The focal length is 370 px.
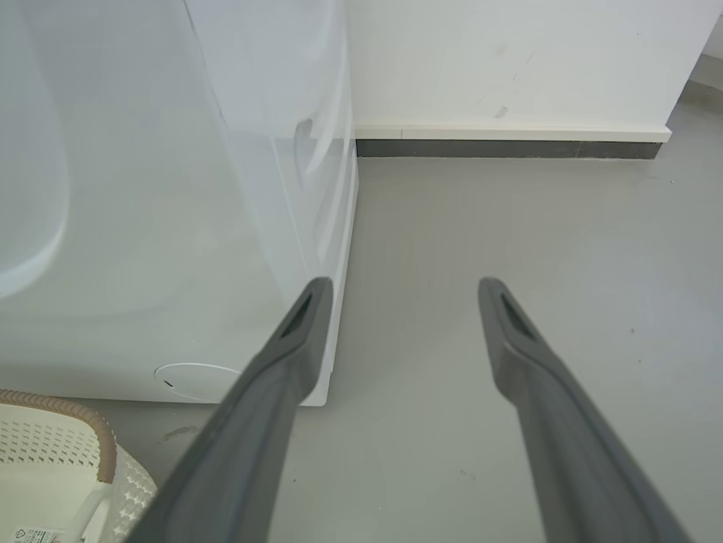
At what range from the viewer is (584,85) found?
2.303ft

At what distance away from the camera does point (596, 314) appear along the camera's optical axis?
543 mm

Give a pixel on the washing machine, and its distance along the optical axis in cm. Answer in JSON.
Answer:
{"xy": [144, 226], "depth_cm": 24.9}

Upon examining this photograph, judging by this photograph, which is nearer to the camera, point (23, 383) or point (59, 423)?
point (59, 423)

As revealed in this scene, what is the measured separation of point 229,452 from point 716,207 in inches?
38.80

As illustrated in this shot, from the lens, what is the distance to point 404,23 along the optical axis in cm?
67.2

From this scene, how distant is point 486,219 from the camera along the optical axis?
2.320 feet

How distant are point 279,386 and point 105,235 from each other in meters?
0.236

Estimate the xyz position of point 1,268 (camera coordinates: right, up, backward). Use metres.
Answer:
(-0.297, 0.002, -0.325)

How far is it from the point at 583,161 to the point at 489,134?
0.241 metres

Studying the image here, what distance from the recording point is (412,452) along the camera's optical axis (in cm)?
44.6

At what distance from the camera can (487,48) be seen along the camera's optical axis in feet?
2.227

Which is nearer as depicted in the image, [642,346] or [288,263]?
[288,263]

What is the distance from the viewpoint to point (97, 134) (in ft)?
0.657

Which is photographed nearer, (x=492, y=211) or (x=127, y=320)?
(x=127, y=320)

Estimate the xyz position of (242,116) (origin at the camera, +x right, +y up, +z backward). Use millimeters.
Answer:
(-69, 90, -222)

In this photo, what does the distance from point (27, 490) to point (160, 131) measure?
503mm

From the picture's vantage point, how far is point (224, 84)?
0.199 m
